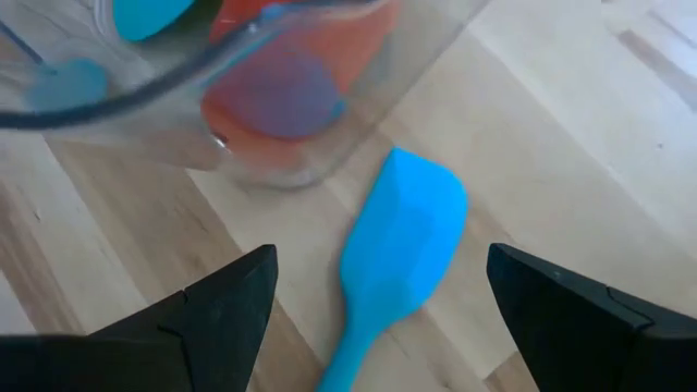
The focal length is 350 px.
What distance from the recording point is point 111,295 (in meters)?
0.146

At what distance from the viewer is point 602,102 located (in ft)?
0.474

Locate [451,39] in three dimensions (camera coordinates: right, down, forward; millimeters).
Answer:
(43, -69, 154)

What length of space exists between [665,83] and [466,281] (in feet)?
0.382

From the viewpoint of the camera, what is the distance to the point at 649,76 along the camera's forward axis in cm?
14.5

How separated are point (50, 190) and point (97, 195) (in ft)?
0.075

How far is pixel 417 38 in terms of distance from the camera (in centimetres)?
15.5

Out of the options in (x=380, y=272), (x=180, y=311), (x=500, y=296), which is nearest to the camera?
(x=180, y=311)

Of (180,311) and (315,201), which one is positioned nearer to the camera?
(180,311)

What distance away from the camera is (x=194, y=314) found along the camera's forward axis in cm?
6.3

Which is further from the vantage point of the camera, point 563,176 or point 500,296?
point 563,176

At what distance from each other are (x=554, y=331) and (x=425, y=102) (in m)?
0.102

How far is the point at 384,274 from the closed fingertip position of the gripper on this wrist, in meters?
0.025

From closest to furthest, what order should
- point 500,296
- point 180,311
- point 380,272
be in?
point 180,311, point 500,296, point 380,272

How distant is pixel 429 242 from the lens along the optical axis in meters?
0.134

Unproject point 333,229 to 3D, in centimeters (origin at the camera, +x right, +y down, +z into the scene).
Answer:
(-0.8, 1.3, 14.4)

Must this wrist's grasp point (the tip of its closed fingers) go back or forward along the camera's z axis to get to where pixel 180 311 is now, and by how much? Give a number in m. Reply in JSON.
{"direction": "back", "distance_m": 0.045}

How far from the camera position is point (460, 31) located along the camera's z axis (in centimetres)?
15.5

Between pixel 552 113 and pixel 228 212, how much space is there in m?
0.142

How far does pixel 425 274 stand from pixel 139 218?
122 mm

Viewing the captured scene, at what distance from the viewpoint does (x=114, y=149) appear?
15.7 centimetres

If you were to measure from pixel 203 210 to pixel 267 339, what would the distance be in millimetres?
59

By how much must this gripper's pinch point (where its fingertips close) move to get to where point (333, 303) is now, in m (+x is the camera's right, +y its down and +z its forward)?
(-0.019, 0.024, 0.030)

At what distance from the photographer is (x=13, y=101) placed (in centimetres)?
16.4

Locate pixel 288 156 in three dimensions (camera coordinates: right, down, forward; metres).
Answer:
(-0.028, -0.017, 0.151)

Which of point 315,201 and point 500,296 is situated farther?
point 315,201

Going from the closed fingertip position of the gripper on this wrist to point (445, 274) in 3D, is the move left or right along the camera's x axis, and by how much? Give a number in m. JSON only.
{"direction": "right", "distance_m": 0.025}
